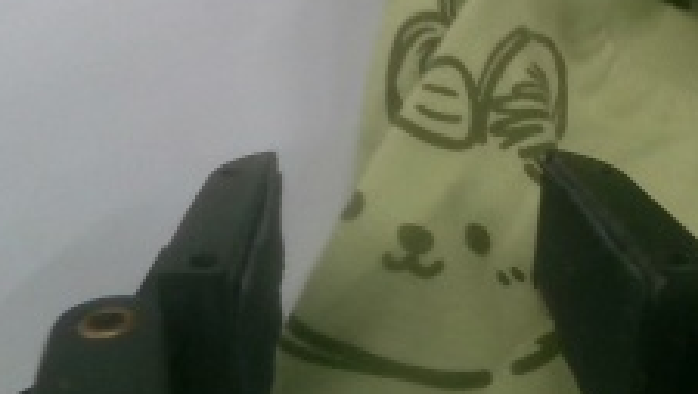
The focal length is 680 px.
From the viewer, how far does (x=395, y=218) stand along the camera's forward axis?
9.5 centimetres

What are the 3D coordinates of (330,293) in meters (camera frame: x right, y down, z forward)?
(-0.003, 0.013, 0.093)

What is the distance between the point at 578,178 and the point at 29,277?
0.333ft

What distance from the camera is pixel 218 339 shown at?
72mm

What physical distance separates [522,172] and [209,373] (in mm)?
61

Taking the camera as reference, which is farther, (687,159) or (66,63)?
(66,63)

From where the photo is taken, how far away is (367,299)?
93 mm

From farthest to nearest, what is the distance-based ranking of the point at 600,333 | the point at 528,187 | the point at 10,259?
the point at 10,259 > the point at 528,187 > the point at 600,333

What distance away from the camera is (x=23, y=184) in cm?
13.9

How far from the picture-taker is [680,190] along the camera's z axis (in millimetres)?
122

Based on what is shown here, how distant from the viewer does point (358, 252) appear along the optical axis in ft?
0.308

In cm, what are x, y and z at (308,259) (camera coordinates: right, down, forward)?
(-0.8, 1.2, 12.7)

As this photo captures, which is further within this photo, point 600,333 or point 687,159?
point 687,159

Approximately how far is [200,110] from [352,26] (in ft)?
0.150

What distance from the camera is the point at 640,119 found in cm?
13.9

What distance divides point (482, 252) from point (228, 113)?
0.077 meters

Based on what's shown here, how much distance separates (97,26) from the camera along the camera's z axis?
16.4cm

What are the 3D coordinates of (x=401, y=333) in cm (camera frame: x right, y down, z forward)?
(0.7, 1.9, 9.4)

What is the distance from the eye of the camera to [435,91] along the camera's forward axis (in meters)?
0.104

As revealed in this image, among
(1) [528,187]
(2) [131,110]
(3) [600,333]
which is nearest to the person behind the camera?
(3) [600,333]

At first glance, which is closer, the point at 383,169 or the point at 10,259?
the point at 383,169

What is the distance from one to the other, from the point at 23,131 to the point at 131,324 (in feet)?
0.319
